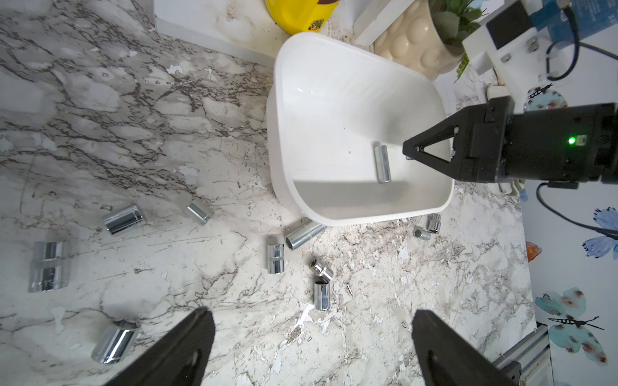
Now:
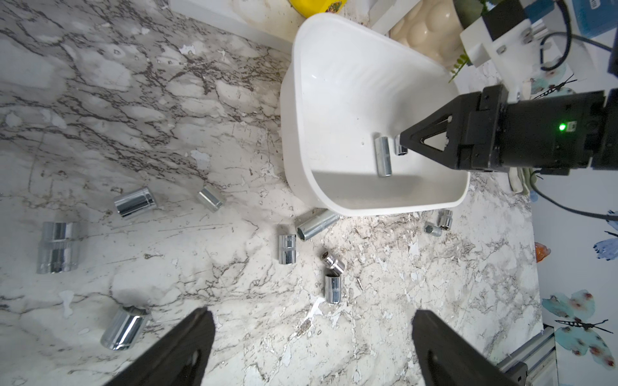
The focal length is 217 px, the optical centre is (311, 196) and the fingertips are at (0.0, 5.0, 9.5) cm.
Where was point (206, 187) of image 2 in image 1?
[194, 201]
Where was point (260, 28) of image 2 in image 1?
[245, 46]
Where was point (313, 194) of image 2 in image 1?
[297, 205]
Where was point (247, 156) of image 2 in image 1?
[235, 169]
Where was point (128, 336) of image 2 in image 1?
[118, 350]
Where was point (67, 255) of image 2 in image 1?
[58, 273]
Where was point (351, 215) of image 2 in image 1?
[334, 224]
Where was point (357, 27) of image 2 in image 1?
[338, 44]
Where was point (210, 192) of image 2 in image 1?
[198, 206]
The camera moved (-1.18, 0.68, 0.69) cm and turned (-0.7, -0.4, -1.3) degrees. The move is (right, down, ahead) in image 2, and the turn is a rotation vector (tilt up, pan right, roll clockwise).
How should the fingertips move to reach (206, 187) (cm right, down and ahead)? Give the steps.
Same point in image 1: (194, 201)
Lens distortion: small
Corrected for the turn = (194, 201) rotated by (0.7, 0.4, 1.3) degrees = (196, 196)
Disparity in x = 196 − 206 = -10 px
Pixels from centre = 196 − 311 = -115 px
Depth = (focal length × move right − pixels from centre × move ahead) / disparity = (217 × (-1.18) − (-115) × 0.69) / (-10) = (-256.06 − (-79.35)) / (-10) = -176.71 / (-10) = 17.7 cm
Right of the camera = (x − centre x) × depth / focal length = (206 − 311) × 17.7 / 217 = -8.6 cm
Down from the camera = (y − centre y) × depth / focal length = (187 − 196) × 17.7 / 217 = -0.7 cm
Offset = (right, down, depth) − fingertips = (-8.6, -0.7, 17.7) − (0.0, 5.0, 9.5) = (-8.6, -5.7, 8.2) cm
Is that point where the fingertips would close? no
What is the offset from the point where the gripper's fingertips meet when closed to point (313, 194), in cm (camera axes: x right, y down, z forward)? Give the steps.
Same point in image 1: (297, 205)
Lens distortion: small
Corrected for the turn = (297, 205) rotated by (0.7, 0.4, 1.3) degrees = (298, 202)
Disparity in x = 298 − 313 = -15 px
Pixels from centre = 298 − 311 = -13 px
Depth = (focal length × move right − pixels from centre × move ahead) / disparity = (217 × (-1.18) − (-13) × 0.69) / (-15) = (-256.06 − (-8.97)) / (-15) = -247.09 / (-15) = 16.5 cm
Right of the camera = (x − centre x) × depth / focal length = (313 − 311) × 16.5 / 217 = 0.2 cm
Down from the camera = (y − centre y) × depth / focal length = (194 − 196) × 16.5 / 217 = -0.2 cm
Offset = (right, down, depth) − fingertips = (0.2, -0.2, 16.5) − (0.0, 5.0, 9.5) = (0.2, -5.2, 7.0) cm
Is that point where the fingertips would close? no
